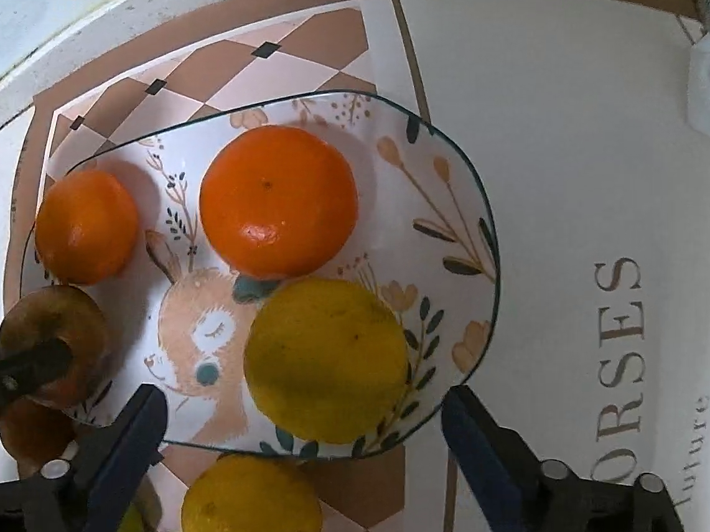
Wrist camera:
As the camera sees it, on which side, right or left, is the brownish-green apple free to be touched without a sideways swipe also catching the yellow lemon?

left

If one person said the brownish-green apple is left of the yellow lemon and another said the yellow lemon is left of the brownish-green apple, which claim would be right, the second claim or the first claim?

the first claim

